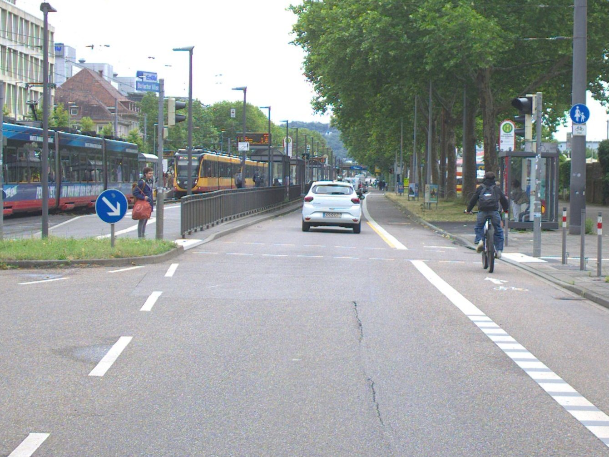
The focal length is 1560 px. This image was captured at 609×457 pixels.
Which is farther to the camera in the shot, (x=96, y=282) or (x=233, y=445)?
(x=96, y=282)

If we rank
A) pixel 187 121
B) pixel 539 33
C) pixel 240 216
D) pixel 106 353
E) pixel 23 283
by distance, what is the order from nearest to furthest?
pixel 106 353 → pixel 23 283 → pixel 187 121 → pixel 240 216 → pixel 539 33

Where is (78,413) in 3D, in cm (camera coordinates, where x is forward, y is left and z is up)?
(1057, 152, -124)

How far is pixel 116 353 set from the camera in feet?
46.6

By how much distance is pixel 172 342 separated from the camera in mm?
15134

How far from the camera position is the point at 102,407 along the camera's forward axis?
10852 mm

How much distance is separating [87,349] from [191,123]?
62.7ft

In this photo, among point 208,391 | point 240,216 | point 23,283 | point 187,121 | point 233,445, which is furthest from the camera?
point 240,216

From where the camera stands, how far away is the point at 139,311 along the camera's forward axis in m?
18.4

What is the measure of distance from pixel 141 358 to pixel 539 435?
4.82 meters

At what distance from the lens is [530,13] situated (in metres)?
61.9

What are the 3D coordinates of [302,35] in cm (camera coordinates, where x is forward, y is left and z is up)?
(7220, 8, 892)

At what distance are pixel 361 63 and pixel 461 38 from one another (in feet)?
20.7

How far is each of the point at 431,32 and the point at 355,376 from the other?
50152mm

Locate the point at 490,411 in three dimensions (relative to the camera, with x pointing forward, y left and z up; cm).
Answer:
(1119, -133, -131)

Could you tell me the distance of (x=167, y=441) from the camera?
9435 millimetres

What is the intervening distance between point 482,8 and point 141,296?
137ft

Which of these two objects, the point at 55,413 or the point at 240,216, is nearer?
the point at 55,413

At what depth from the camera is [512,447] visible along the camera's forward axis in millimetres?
9559

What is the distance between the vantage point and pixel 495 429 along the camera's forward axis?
10.3 meters

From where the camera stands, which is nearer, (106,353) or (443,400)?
(443,400)

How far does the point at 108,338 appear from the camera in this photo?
50.5 feet

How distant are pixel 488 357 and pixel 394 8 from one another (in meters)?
46.9
